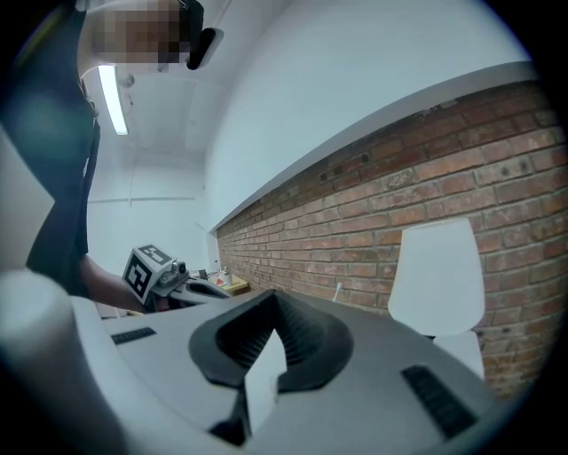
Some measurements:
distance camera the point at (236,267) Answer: Maybe 1.557m.
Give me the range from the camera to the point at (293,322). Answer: About 0.082m from the camera.
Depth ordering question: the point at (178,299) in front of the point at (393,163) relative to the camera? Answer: Yes
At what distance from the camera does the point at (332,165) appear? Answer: Roughly 0.528m from the viewpoint.
